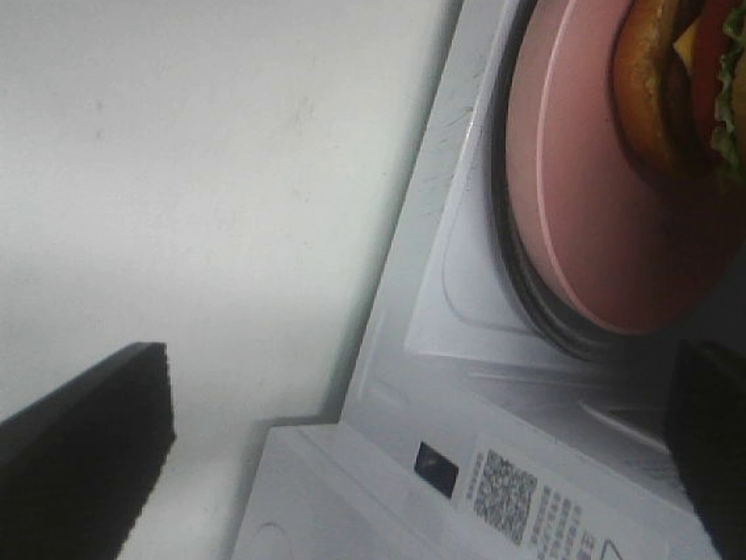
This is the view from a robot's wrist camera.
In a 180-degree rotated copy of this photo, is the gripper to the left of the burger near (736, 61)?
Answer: no
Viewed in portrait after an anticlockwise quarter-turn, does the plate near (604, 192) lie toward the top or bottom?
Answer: top
